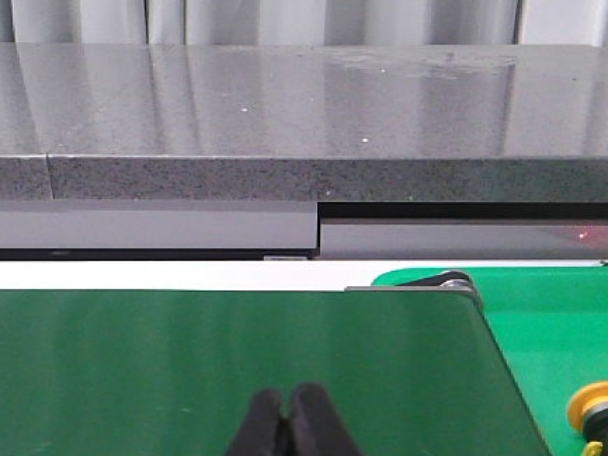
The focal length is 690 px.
Query: which one is more distant point (367, 303) or point (25, 406)
Result: point (367, 303)
Query: Point (326, 41) farther than point (152, 439) by? Give it in centimeters. A rough figure will do.
Result: about 68cm
Query: Is point (157, 233) nearer to the camera than point (295, 350), or the other way round?
Result: point (295, 350)
Query: Find the real distance, not the image one, between point (157, 233) and point (25, 406). Give it in centimeters. A rough figure will do.
Result: about 28cm
Query: If I'm looking through this camera, how far away is point (58, 341)? Give it in centimeters. A rough figure will do.
Result: about 35cm
Query: I'm wondering how far point (326, 41) is from point (295, 350). Give it in centimeters. A rough figure will do.
Result: about 70cm
